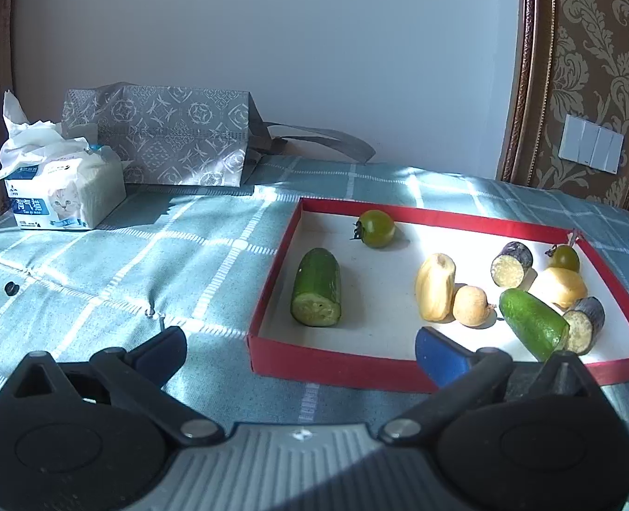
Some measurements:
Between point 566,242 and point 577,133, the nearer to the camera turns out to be point 566,242.
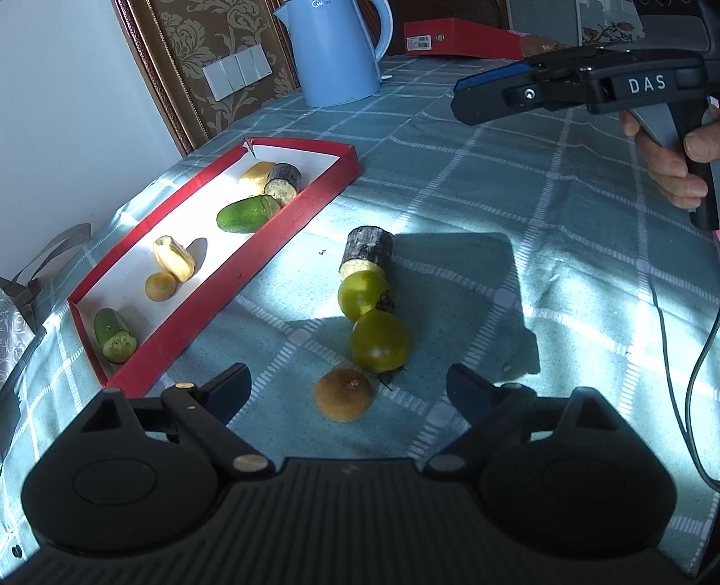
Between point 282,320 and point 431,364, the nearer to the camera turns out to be point 431,364.
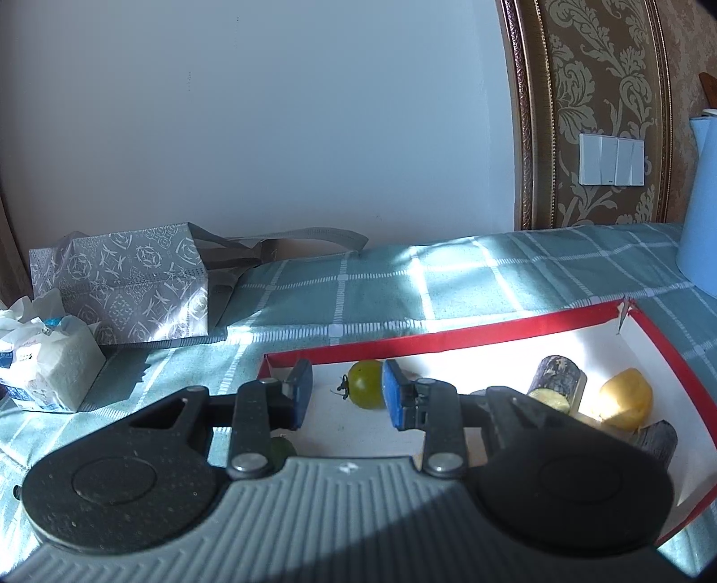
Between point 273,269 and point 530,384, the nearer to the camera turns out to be point 530,384.
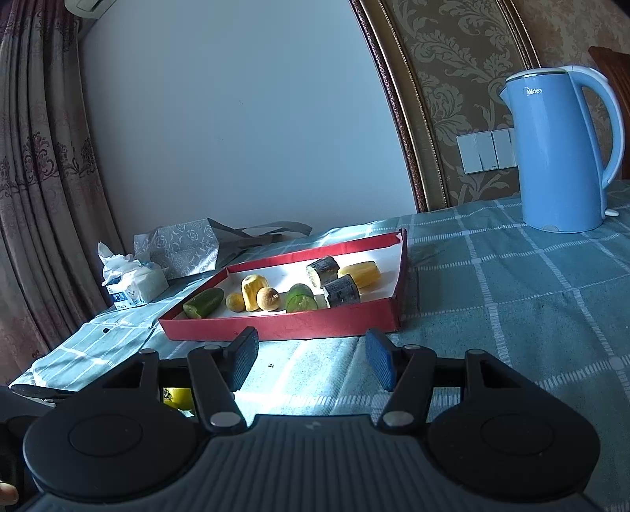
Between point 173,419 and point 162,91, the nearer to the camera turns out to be point 173,419.
